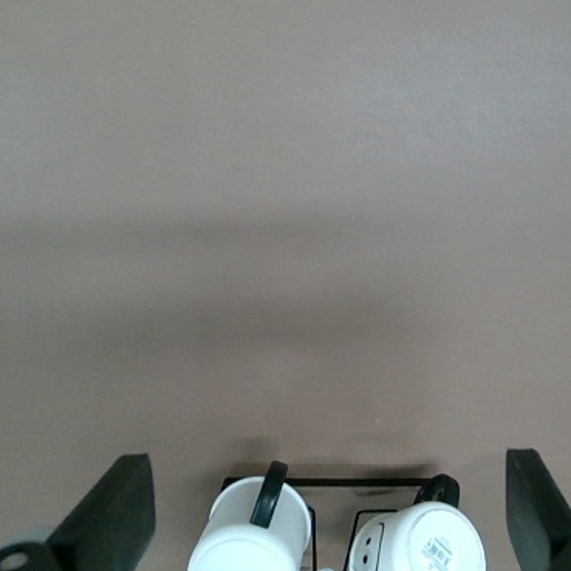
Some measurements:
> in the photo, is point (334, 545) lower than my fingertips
Yes.
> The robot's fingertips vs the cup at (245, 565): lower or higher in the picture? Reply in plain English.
In the picture, the robot's fingertips appear higher than the cup at (245, 565).
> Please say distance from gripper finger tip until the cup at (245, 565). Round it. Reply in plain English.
Straight-line range from the fingertips to the cup at (245, 565): 0.36 metres.
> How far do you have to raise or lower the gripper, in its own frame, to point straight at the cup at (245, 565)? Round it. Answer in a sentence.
In the gripper's frame, the vertical correction needed to align with the cup at (245, 565) is 0.22 metres down.
